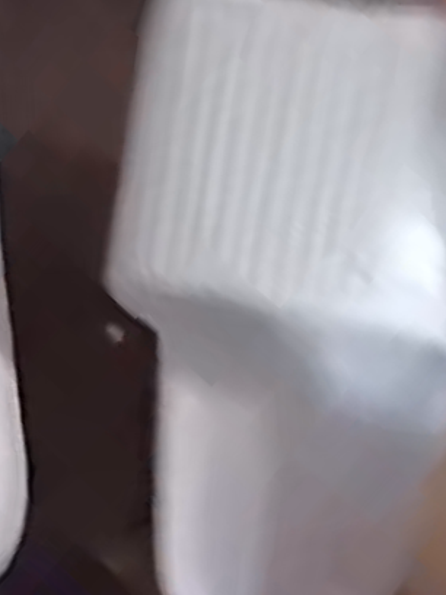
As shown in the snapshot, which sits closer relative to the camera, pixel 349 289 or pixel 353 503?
pixel 349 289

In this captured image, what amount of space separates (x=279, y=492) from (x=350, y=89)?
13.8cm

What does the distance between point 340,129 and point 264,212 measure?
1.19 inches

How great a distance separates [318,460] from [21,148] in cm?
19.6

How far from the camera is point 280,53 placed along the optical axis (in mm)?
280

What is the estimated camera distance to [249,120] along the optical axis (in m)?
0.28

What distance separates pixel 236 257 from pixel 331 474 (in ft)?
0.31

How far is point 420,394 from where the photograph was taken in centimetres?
32.0

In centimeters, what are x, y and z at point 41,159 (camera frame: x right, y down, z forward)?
(-8.1, -6.2, 43.8)

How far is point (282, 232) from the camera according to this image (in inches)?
10.90

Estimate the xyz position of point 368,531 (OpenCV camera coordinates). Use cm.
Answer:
(4.8, 7.8, 33.3)

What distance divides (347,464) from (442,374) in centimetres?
4.4

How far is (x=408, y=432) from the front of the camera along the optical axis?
0.32 m

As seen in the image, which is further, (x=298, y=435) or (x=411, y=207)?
(x=298, y=435)

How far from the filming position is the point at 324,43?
0.913ft

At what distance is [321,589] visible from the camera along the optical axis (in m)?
0.34

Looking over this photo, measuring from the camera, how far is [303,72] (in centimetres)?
27.9

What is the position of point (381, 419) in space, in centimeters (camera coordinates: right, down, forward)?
(5.0, 3.9, 32.4)

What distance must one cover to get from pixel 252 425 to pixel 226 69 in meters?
0.12

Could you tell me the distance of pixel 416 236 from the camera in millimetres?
276

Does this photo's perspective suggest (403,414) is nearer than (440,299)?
No
